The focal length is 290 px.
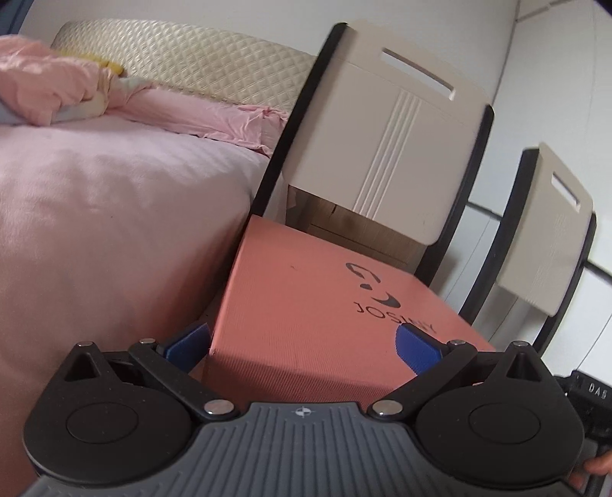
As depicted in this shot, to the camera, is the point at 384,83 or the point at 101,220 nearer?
the point at 101,220

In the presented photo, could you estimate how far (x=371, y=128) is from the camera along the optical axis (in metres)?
0.410

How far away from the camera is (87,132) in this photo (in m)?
0.316

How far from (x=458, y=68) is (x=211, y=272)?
1495 mm

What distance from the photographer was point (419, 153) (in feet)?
1.383

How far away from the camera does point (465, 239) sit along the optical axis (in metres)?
1.103

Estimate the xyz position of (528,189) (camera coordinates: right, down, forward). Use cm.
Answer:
(44.7, -13.5, 42.8)

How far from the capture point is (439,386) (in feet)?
0.220

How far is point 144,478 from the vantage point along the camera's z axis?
34 millimetres

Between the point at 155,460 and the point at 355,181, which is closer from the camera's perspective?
the point at 155,460

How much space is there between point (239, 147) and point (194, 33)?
825 mm

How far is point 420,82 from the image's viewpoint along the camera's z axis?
39.0cm

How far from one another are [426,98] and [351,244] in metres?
0.584

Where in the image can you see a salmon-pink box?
(316, 305)

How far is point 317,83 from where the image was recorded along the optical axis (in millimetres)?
387

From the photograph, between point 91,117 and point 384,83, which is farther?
point 91,117

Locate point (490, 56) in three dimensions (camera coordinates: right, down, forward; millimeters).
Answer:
(992, -1066, 986)

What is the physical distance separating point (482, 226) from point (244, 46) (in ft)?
4.114
